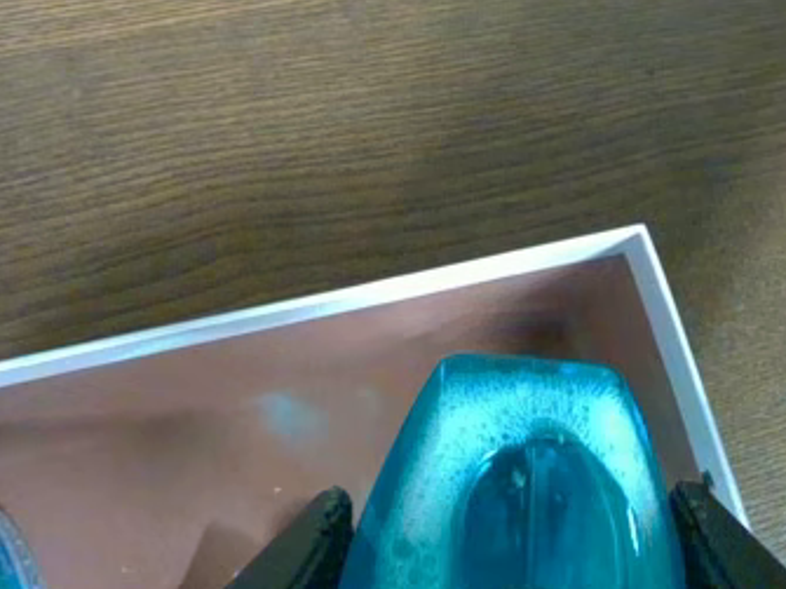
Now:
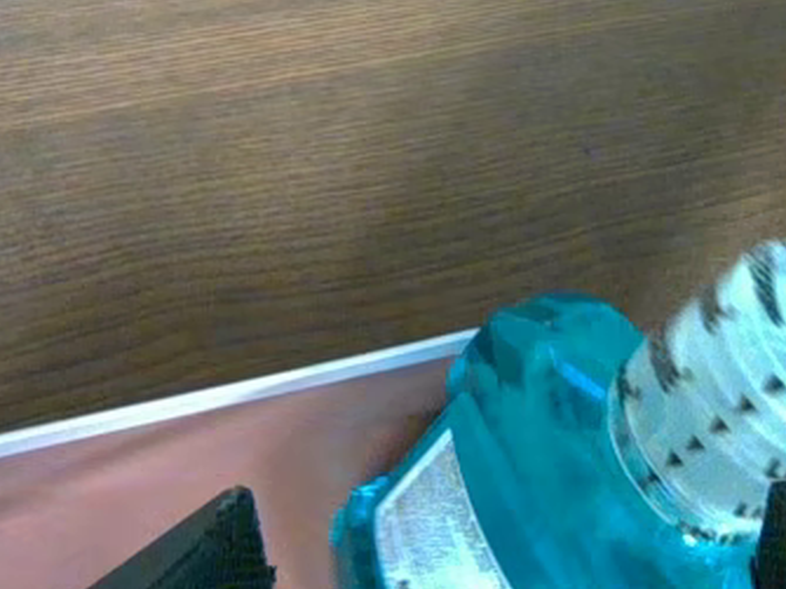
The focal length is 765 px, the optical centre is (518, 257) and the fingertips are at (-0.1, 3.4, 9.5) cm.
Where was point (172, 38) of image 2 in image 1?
out of view
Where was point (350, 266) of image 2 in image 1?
[408, 189]
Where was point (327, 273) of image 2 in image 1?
[383, 196]
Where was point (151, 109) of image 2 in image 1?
[199, 26]
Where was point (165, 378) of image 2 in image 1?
[221, 301]
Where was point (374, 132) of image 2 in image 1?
[429, 51]
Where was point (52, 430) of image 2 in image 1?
[114, 345]
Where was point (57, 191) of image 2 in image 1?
[108, 110]
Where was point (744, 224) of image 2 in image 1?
out of view
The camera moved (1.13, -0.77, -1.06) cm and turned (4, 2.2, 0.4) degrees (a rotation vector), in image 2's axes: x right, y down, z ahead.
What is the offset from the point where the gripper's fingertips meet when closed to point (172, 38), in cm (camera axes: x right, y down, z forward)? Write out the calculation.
Match in image 1: out of view, so can't triangulate
Depth by eye ≈ 29.3 cm
Right of the camera = (x - centre x) * depth / focal length = (172 - 518) * 29.3 / 765 = -13.3 cm
Down from the camera = (y - centre y) * depth / focal length = (38 - 257) * 29.3 / 765 = -8.4 cm
From the fingertips = (right, down, depth) - fingertips = (-13.3, -8.4, 29.3) - (-0.1, 3.4, 9.5) = (-13.2, -11.8, 19.8) cm
Between the fingers? no
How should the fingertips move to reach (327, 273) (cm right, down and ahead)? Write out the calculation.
Match in image 1: (383, 196)
Lens distortion: small
Corrected for the turn = (383, 196) rotated by (-4, -2.2, -0.4) degrees = (353, 250)
Shift in x = 353 - 327 = 26 px
Pixels from centre = 353 - 518 = -165 px
Depth = (focal length * move right - pixels from centre * move ahead) / shift = (765 * 1.13 - (-165) * (-1.06)) / 26 = (864.45 - 174.9) / 26 = 689.55 / 26 = 26.5 cm
Right of the camera = (x - centre x) * depth / focal length = (327 - 518) * 26.5 / 765 = -6.6 cm
Down from the camera = (y - centre y) * depth / focal length = (273 - 257) * 26.5 / 765 = 0.6 cm
From the fingertips = (right, down, depth) - fingertips = (-6.6, 0.6, 26.5) - (-0.1, 3.4, 9.5) = (-6.5, -2.8, 17.0) cm
Between the fingers? no
